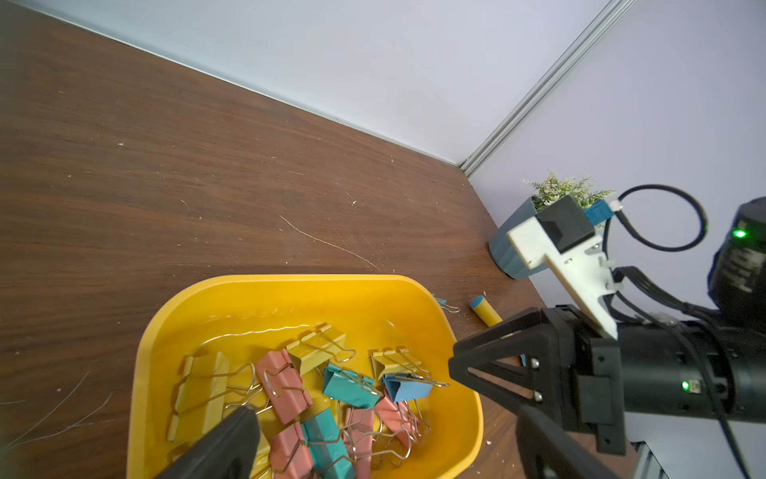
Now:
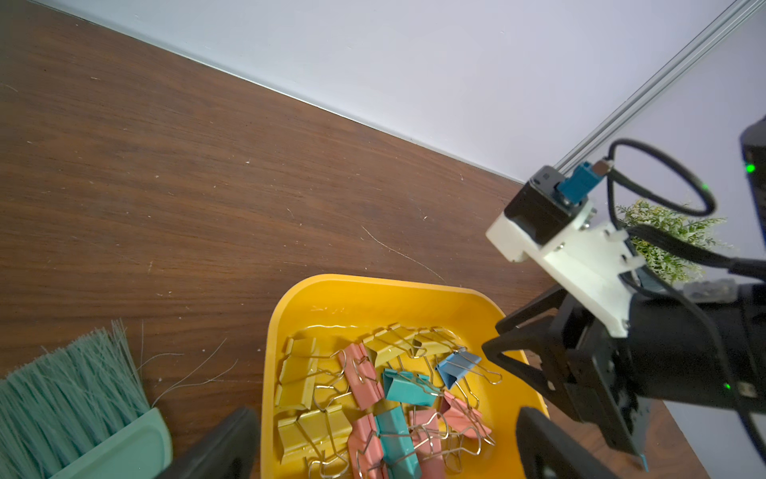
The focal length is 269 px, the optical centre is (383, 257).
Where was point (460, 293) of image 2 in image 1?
[391, 281]
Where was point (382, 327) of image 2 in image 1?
[309, 330]
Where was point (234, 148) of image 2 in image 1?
[99, 126]
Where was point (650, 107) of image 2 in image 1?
[554, 91]
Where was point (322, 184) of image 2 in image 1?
[228, 170]
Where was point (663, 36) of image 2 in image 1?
[562, 24]
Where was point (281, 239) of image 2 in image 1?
[173, 237]
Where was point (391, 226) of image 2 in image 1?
[316, 214]
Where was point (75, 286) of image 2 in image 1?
out of view
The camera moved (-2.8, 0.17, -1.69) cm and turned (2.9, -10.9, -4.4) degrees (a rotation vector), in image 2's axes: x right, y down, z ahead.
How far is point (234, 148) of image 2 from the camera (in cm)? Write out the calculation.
Match in image 1: (99, 126)
Lens distortion: small, but non-square pixels can throw off triangulation
Depth: about 33.0 cm
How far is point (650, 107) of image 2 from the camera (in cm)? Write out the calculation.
Match in image 1: (554, 91)
Lens distortion: small, but non-square pixels can throw off triangulation
Depth: about 57.8 cm
